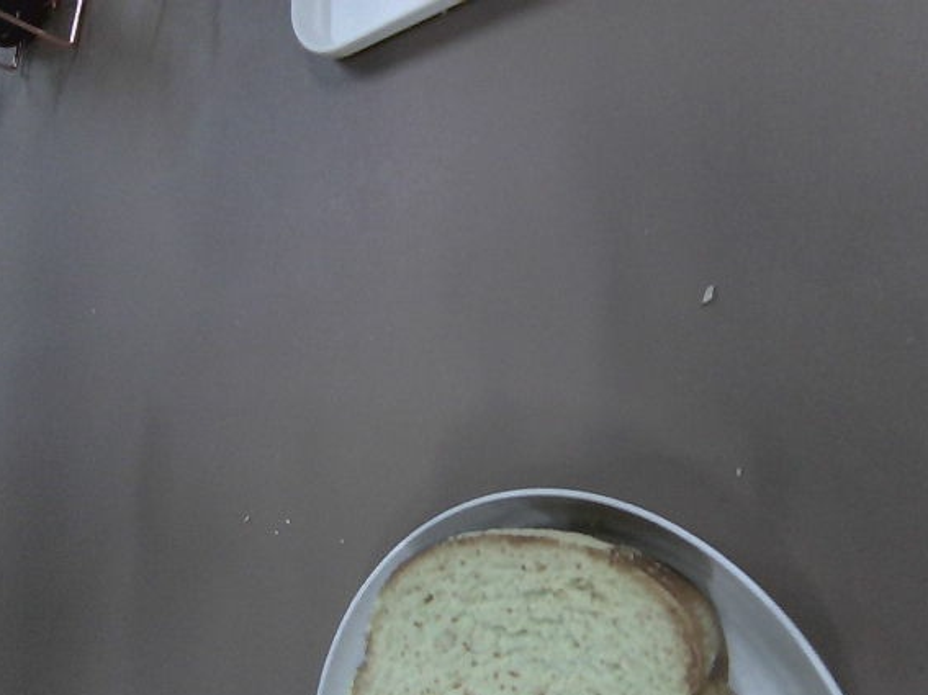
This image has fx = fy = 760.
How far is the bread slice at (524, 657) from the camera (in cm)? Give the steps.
Real size ≈ 11.5 cm
Endpoints: (367, 657), (724, 657)
Size in the image = 724 - 367 = 357 px
Depth = focal length × real size / size in the image = 760 × 11.5 / 357 = 24.5 cm
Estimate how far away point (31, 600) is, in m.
0.467
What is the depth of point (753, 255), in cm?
24.6
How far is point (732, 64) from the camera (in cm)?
25.8
